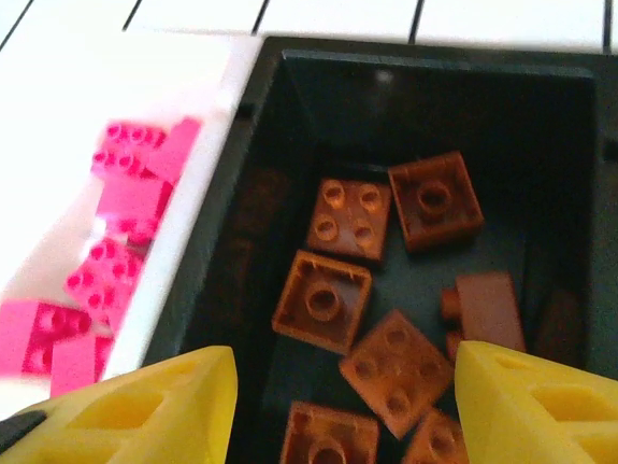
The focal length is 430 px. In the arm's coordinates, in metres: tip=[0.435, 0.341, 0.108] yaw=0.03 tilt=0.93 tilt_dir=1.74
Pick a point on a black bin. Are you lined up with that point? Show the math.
Black bin: pixel (442, 60)
Where the gripper would land if it went straight down: (378, 386)
Error right in the picture ≈ 0.033 m
Error up in the picture ≈ 0.093 m
Picture right, in the arm's axes = (cos(yaw), sin(yaw)) = (cos(0.03), sin(0.03)) = (1.000, 0.030)
Picture up, in the arm's axes = (-sin(yaw), cos(yaw)) = (-0.030, 1.000)
Move = error right × picture right + error up × picture up = 0.033 × (1.000, 0.030) + 0.093 × (-0.030, 1.000) = (0.030, 0.094) m
Target = tip + move = (0.435, 0.341) + (0.030, 0.094) = (0.465, 0.435) m
Distance to move = √(0.030² + 0.094²) = 0.099 m
Lined up (within 0.02 m)? 0.099 ≥ 0.02, so no
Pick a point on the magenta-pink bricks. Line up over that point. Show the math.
Magenta-pink bricks: pixel (109, 259)
Where the gripper would land if it went straight down: (378, 386)
Error right in the picture ≈ -0.122 m
Error up in the picture ≈ 0.058 m
Picture right, in the arm's axes = (cos(yaw), sin(yaw)) = (cos(0.03), sin(0.03)) = (1.000, 0.030)
Picture up, in the arm's axes = (-sin(yaw), cos(yaw)) = (-0.030, 1.000)
Move = error right × picture right + error up × picture up = -0.122 × (1.000, 0.030) + 0.058 × (-0.030, 1.000) = (-0.124, 0.054) m
Target = tip + move = (0.435, 0.341) + (-0.124, 0.054) = (0.311, 0.395) m
Distance to move = √((-0.124)² + 0.054²) = 0.135 m
Lined up to begin with (within 0.02 m)? 0.135 ≥ 0.02, so no
